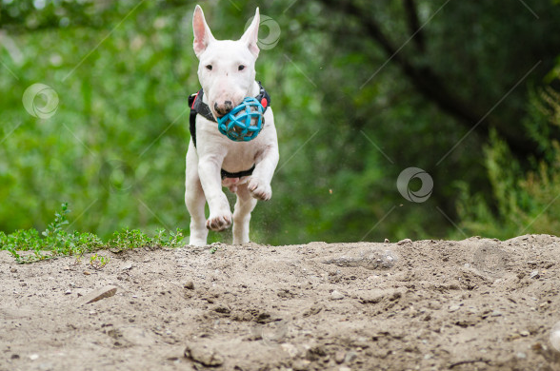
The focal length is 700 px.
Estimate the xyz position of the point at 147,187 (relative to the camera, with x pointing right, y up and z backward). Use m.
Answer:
(-2.40, -0.04, -12.58)

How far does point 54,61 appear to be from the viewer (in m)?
13.7

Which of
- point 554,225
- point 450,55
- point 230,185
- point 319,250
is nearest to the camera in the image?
point 319,250

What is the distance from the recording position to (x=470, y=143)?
1173cm

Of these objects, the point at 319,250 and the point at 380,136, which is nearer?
the point at 319,250

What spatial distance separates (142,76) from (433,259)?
9.40 m

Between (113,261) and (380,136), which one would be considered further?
(380,136)

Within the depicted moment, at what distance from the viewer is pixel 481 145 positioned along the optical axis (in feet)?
38.2

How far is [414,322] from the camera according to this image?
138 inches

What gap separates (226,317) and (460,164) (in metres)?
8.84

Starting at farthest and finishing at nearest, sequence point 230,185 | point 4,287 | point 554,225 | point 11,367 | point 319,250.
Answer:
1. point 554,225
2. point 230,185
3. point 319,250
4. point 4,287
5. point 11,367

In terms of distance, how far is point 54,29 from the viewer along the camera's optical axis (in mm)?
11410

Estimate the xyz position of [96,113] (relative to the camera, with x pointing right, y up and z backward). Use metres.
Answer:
(-3.53, 1.38, -13.38)

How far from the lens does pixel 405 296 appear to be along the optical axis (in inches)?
149

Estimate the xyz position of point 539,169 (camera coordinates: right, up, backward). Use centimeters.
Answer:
(363, 22, -1003)

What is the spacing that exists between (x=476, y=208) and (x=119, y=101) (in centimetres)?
701

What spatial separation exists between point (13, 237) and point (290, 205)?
6.00m

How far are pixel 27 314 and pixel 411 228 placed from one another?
866 centimetres

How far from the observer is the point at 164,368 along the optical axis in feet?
10.00

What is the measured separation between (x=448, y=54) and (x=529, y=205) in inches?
172

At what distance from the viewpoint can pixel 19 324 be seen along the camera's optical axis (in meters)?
3.48

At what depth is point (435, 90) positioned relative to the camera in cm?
1127

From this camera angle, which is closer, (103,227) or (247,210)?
(247,210)
